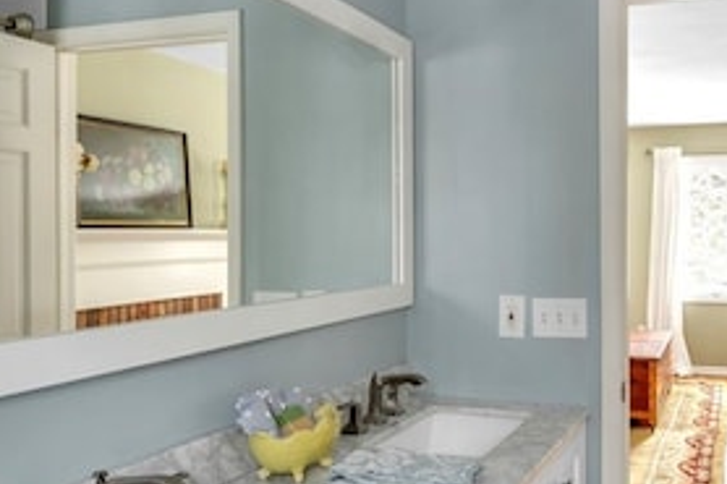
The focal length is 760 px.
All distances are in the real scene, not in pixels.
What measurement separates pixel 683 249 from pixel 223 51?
614 centimetres

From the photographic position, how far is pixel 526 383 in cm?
215

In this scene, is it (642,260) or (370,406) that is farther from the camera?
(642,260)

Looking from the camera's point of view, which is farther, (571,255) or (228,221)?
(571,255)

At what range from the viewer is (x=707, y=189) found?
22.0ft

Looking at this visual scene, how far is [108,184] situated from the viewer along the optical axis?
138cm

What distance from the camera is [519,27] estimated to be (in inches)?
84.0

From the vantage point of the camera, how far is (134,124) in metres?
1.45

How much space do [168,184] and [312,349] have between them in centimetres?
58

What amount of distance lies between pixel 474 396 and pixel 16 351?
51.7 inches

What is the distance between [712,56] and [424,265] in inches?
110

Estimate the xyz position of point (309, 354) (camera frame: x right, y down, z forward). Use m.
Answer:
(-0.11, 0.26, 1.88)

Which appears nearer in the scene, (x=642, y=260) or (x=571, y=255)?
(x=571, y=255)

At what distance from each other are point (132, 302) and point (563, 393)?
1.20m

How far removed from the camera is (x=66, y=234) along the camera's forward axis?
1.32m

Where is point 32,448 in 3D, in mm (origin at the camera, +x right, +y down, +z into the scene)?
(-461, 301, 1265)

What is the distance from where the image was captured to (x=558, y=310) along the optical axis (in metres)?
2.09

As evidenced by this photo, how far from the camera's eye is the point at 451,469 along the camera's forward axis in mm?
1456

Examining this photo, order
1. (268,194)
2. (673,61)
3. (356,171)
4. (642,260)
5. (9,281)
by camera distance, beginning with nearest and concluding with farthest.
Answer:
(9,281) < (268,194) < (356,171) < (673,61) < (642,260)

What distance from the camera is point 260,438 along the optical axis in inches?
60.8

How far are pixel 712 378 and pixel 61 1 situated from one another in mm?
6562

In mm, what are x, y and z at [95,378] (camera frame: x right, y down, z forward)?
(-405, 216, 1352)

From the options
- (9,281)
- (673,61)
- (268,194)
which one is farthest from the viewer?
(673,61)
